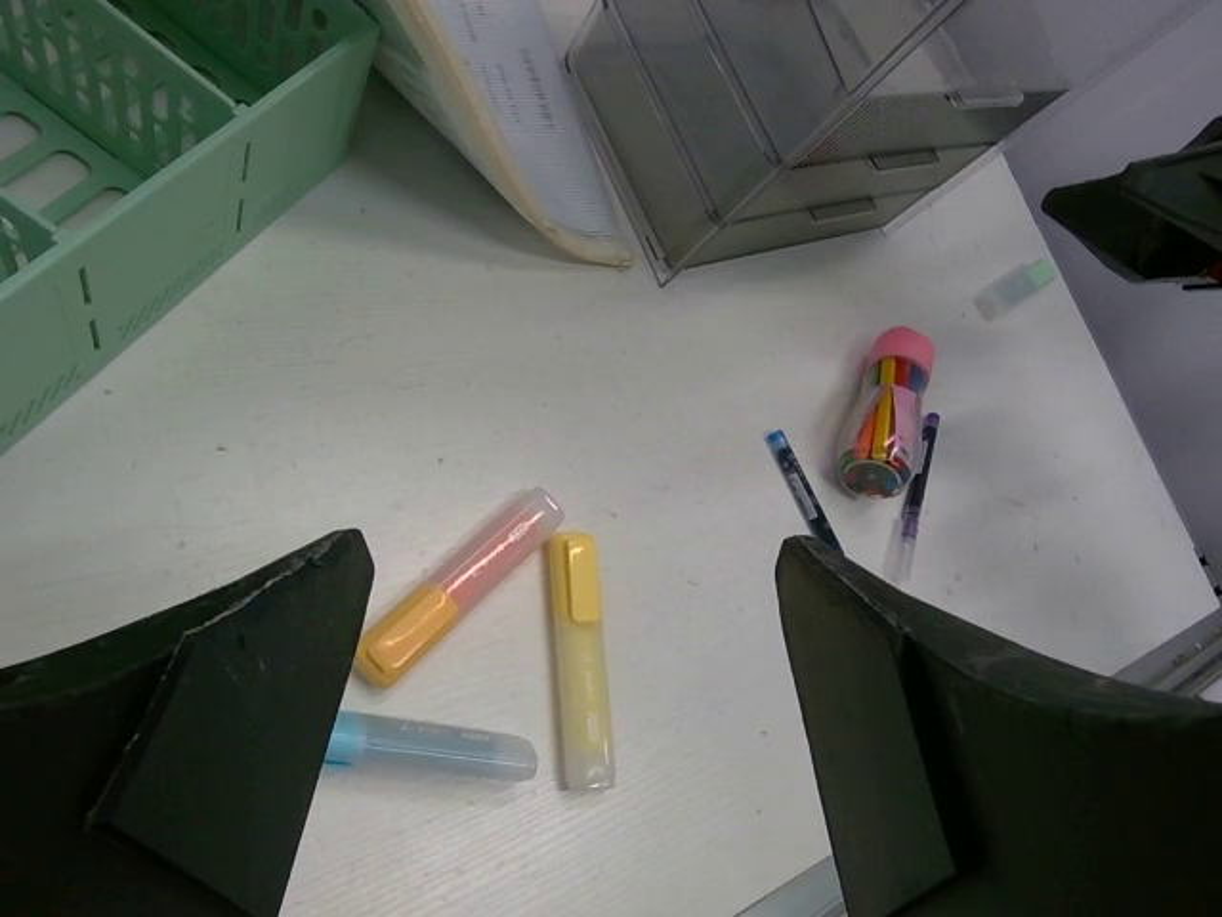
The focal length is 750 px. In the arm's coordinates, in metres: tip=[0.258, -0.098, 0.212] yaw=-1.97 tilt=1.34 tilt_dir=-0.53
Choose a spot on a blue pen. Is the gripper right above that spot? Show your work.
Blue pen: pixel (363, 736)
Where the gripper would land: (358, 681)
Error right in the image ≈ 0.002 m
Error up in the image ≈ -0.023 m
Image right, in the arm's axes = (cos(yaw), sin(yaw)) = (cos(-1.97), sin(-1.97)) = (-0.389, -0.921)
Image up, in the arm's axes = (-sin(yaw), cos(yaw)) = (0.921, -0.389)
Move = error right × image right + error up × image up = 0.002 × (-0.389, -0.921) + (-0.023) × (0.921, -0.389) = (-0.022, 0.007) m
New position = tip + move = (0.258, -0.098) + (-0.022, 0.007) = (0.236, -0.091) m
Distance to move = √((-0.022)² + 0.007²) = 0.023 m
Lined up (within 0.02 m)? 0.023 ≥ 0.02, so no
